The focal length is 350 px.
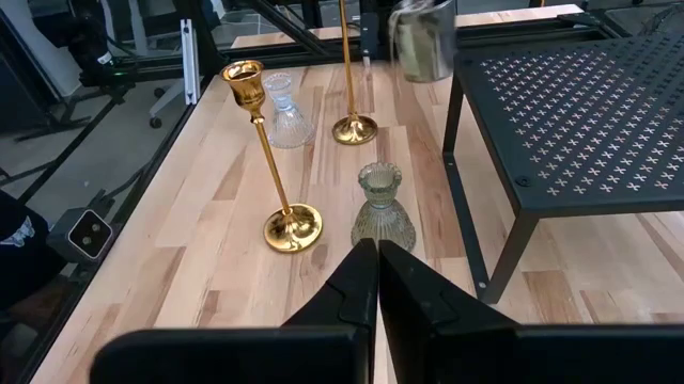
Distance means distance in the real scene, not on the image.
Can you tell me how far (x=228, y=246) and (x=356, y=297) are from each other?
1.157 ft

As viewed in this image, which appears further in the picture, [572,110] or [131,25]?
[131,25]

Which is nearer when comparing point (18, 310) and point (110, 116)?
point (18, 310)

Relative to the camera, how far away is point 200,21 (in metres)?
0.64

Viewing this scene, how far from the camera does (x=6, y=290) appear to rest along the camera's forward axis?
354mm

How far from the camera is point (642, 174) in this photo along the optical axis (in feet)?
0.72

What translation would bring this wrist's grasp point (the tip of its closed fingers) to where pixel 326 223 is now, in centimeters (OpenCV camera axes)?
(-3.4, 1.5, 29.0)

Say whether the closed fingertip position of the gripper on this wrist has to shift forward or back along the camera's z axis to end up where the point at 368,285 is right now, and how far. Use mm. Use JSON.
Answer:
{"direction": "back", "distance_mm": 36}

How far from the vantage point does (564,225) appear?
0.36 meters

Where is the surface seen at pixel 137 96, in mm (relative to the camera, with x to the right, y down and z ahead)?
(-1462, -682, 2391)

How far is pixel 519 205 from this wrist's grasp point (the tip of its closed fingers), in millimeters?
145

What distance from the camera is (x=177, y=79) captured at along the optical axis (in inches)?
28.62

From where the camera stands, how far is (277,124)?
0.50m

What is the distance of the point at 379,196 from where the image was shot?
315 mm

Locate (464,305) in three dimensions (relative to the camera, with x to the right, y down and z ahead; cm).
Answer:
(2.2, 2.1, 6.4)

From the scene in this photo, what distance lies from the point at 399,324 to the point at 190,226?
0.40 m

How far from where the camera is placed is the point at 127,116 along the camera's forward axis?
2220 millimetres

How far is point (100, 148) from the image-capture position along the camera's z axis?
6.618 feet

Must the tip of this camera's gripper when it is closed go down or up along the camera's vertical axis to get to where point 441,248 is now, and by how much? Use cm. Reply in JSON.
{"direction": "down", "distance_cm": 3.7}

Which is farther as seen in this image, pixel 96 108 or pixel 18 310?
pixel 96 108

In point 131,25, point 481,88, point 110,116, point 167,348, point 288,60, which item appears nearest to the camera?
point 167,348

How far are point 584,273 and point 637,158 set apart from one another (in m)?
0.14

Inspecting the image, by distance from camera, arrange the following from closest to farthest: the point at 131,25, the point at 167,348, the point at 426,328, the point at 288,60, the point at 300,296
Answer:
the point at 167,348
the point at 426,328
the point at 300,296
the point at 288,60
the point at 131,25

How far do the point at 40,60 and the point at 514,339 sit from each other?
3.23 m

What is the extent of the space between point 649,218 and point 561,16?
496 mm

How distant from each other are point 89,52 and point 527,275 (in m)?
0.88

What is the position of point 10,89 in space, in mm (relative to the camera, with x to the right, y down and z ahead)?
(-2116, -662, 2157)
